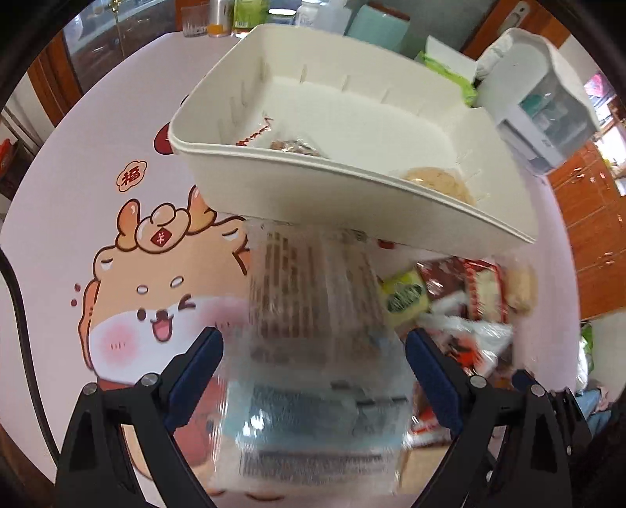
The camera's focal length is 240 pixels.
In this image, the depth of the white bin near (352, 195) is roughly 5.5 inches.
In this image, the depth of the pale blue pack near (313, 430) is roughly 4.8 inches.
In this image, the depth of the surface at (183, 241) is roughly 6.8 inches.
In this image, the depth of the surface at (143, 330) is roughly 5.7 inches.
